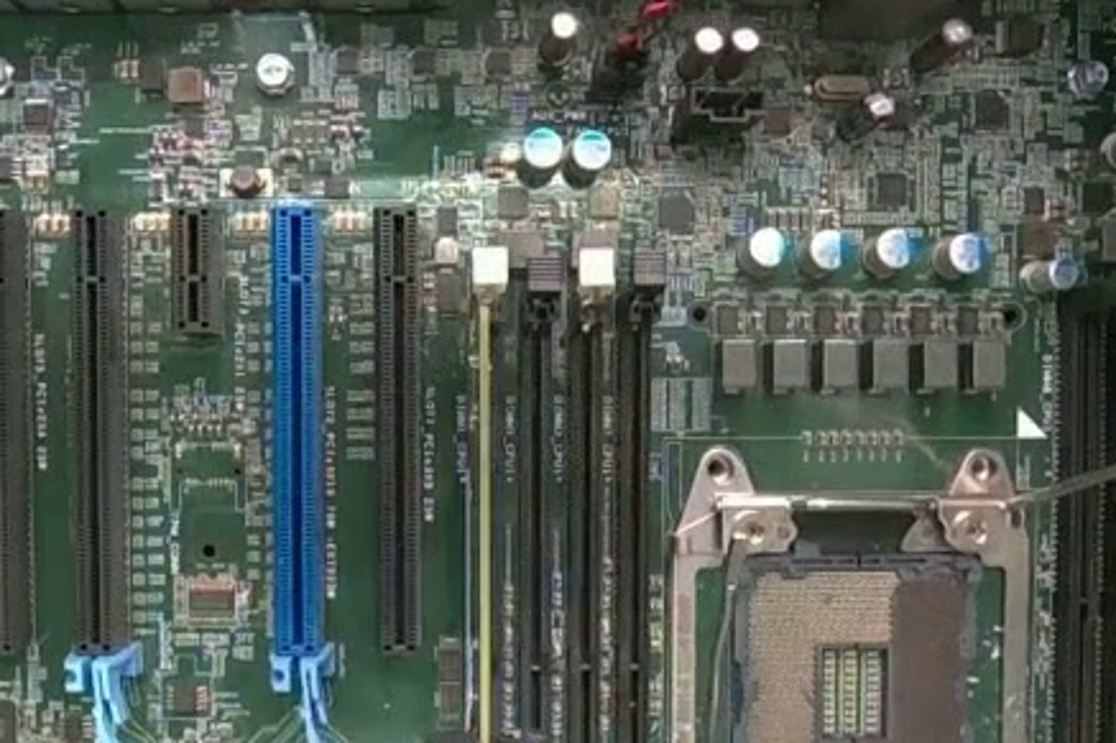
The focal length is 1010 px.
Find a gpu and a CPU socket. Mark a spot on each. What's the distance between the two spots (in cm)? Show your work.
Gpu: pixel (483, 519), depth ≈ 20.7 cm
CPU socket: pixel (846, 682), depth ≈ 21.3 cm
Offset in the image plane ≈ 8.5 cm
Depth offset = 21.3 - 20.7 = 0.6 cm
Straight-line distance = √(offset in the image plane² + depth offset²) = √(8.5² + 0.6²) = 8.5 cm
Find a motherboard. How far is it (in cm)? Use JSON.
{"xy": [238, 465], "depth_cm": 21.2}
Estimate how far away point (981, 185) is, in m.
0.212
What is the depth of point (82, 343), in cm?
20.3
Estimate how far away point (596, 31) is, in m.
0.207
